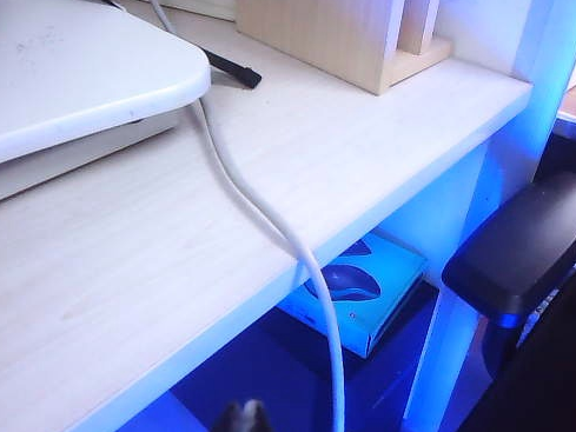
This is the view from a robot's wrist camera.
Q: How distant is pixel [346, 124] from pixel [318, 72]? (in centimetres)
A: 9.9 cm
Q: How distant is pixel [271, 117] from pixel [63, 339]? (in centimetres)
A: 24.5 cm
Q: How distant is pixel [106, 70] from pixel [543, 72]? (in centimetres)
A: 39.3 cm
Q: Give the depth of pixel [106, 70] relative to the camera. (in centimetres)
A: 36.9 cm
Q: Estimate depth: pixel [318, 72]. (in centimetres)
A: 51.1 cm
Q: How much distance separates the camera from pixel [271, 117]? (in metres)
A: 0.438 m
